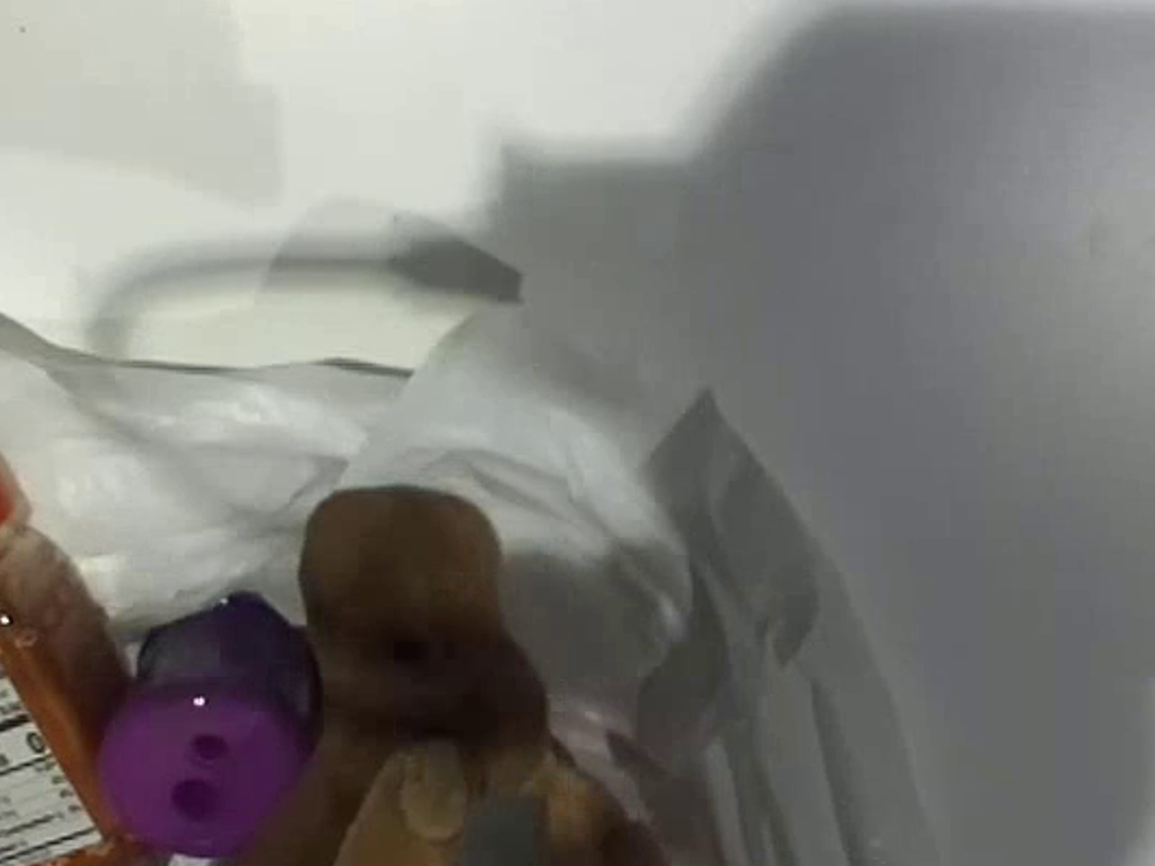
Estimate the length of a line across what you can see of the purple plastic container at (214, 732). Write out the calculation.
Physical size ≈ 6.4 cm
Edge pixels: (161, 851), (266, 605)
Apparent size = √((266 − 161)² + (851 − 605)²) = 267 px
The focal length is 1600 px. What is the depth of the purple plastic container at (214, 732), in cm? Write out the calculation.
Depth = focal length × physical size / apparent size = 1600 × 6.4 / 267 = 38.4 cm
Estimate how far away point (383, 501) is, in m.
0.327
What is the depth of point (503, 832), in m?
0.147
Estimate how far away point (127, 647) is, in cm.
39.3
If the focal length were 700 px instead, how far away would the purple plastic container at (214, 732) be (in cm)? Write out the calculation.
Depth = focal length × physical size / apparent size = 700 × 6.4 / 267 = 16.8 cm
